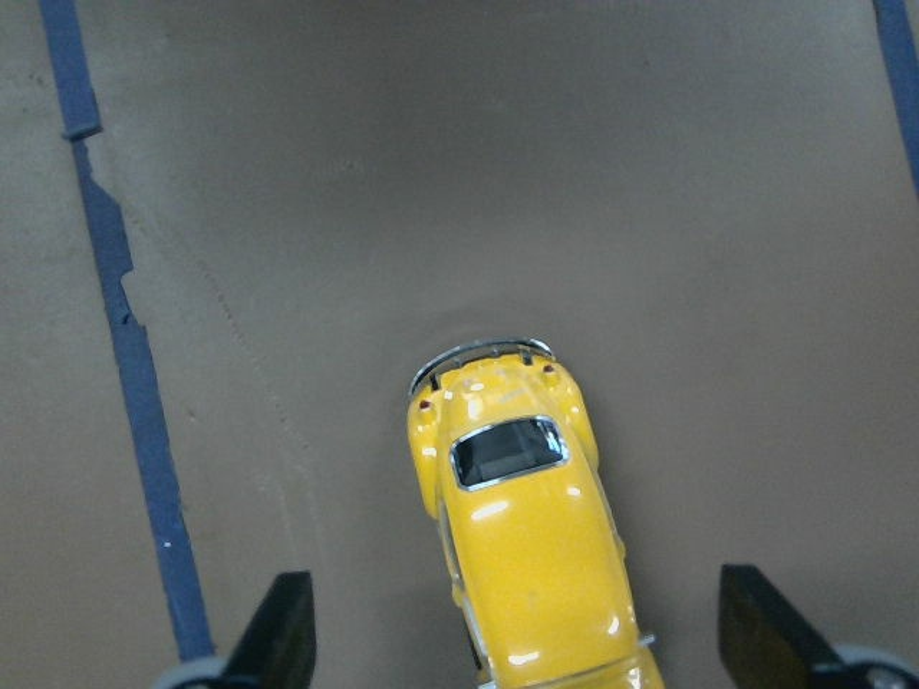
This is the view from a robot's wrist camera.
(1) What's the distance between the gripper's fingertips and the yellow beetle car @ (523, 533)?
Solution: Roughly 1.6 cm
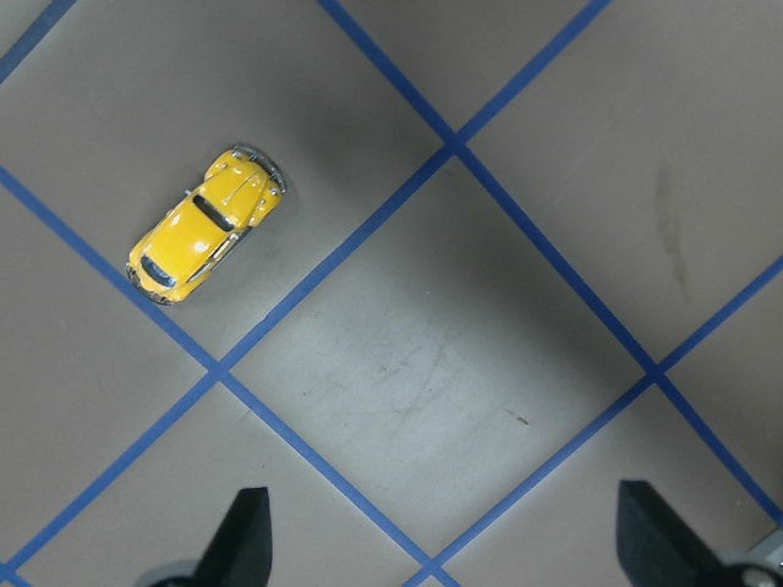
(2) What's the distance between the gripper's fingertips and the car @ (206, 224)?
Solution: Roughly 26.2 cm
